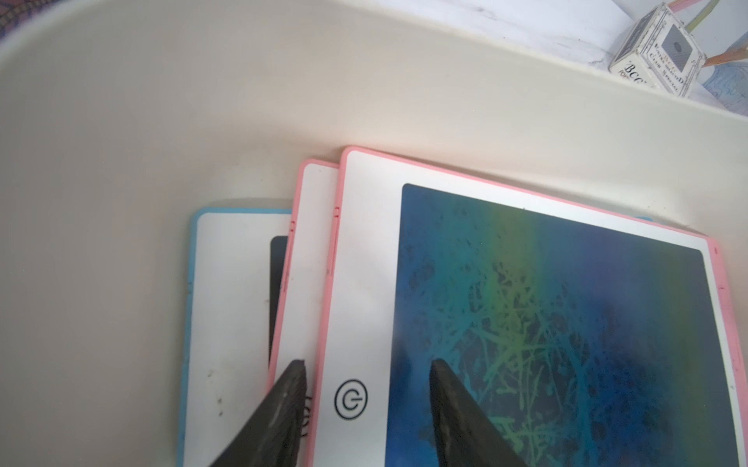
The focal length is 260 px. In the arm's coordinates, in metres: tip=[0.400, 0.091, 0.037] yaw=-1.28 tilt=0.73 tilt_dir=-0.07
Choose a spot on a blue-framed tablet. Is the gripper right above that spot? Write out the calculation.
Blue-framed tablet: pixel (230, 303)
Going straight down, the gripper lands at: (366, 371)
Offset right in the picture ≈ -0.051 m
Offset up in the picture ≈ 0.025 m
Picture right, in the arm's axes = (cos(yaw), sin(yaw)) = (cos(-1.28), sin(-1.28)) = (0.287, -0.958)
Picture up, in the arm's axes = (-sin(yaw), cos(yaw)) = (0.958, 0.287)
Move = offset right × picture right + offset up × picture up = -0.051 × (0.287, -0.958) + 0.025 × (0.958, 0.287) = (0.009, 0.056) m
New position = tip + move = (0.400, 0.091) + (0.009, 0.056) = (0.409, 0.147) m
Length of the move = √(0.009² + 0.056²) = 0.057 m
Lined up (within 0.02 m)? 0.057 ≥ 0.02, so no
